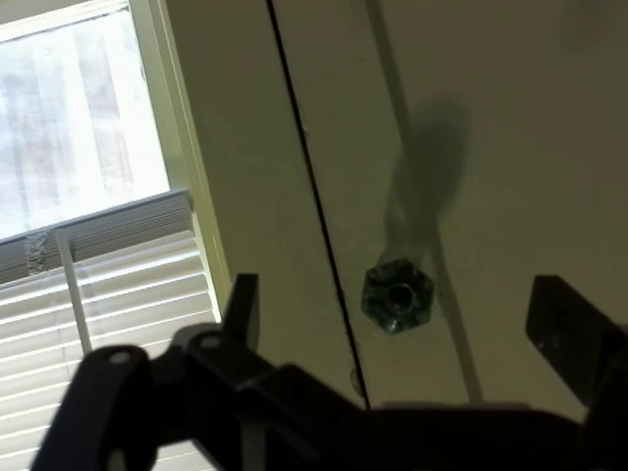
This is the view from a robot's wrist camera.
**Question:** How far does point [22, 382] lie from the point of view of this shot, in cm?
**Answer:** 55.8 cm

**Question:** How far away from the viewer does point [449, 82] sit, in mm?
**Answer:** 241 mm

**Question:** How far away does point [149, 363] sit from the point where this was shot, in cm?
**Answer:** 10.8 cm

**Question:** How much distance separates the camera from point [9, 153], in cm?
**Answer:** 61.8 cm

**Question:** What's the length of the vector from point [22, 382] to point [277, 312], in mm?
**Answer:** 480 mm

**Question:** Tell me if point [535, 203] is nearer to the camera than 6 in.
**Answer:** No

